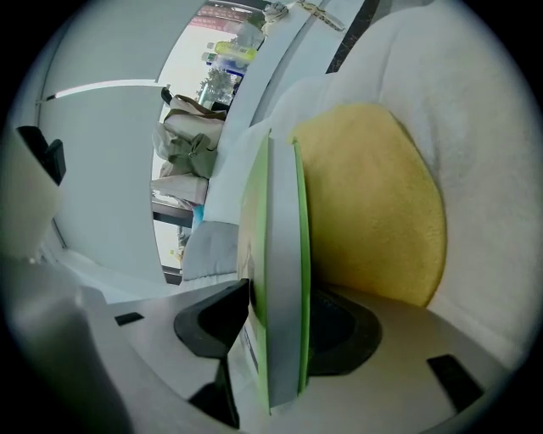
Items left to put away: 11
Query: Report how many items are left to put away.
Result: 11 items
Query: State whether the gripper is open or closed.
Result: Partly open, around an object
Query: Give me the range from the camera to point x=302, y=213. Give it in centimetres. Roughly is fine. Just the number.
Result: 9
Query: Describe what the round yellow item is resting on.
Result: The round yellow item is resting on a pale, soft-looking surface.
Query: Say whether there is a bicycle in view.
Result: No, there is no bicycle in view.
